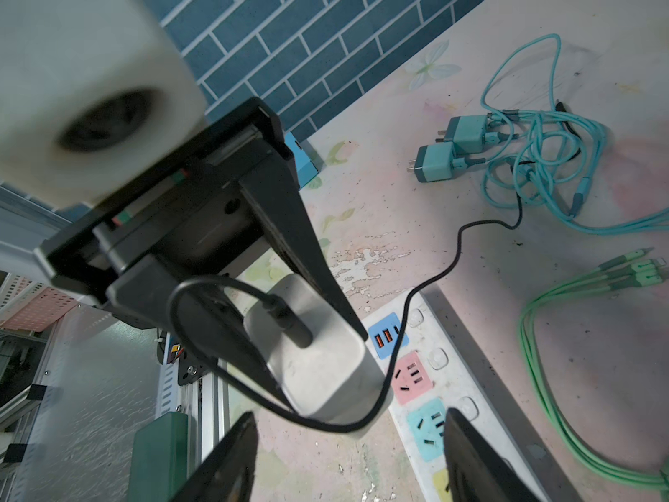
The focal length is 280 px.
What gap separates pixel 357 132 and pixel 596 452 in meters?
0.492

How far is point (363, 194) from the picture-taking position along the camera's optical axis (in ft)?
1.427

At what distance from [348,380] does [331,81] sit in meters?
0.623

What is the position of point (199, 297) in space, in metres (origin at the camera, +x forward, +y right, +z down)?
(0.103, -0.048, 0.016)

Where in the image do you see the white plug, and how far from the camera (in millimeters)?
(318, 369), 98 millimeters

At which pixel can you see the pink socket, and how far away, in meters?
(412, 377), 0.248 meters

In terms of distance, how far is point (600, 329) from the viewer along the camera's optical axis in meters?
0.223

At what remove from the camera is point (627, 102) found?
302mm

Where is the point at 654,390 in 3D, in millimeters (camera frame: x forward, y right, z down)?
(192, 233, 94)

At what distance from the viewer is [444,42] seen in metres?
0.518

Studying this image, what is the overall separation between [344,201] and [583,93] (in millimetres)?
320

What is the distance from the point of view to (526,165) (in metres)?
0.315

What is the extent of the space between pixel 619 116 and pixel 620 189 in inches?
3.65

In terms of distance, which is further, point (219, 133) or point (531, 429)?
point (531, 429)

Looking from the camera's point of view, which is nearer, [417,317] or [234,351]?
[234,351]

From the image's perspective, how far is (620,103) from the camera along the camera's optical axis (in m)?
0.305

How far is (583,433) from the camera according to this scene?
0.200 meters

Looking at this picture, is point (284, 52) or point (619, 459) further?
point (284, 52)

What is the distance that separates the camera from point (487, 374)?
0.813 ft

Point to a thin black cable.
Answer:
(460, 244)

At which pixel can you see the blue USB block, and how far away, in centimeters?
(386,337), 28.1 centimeters
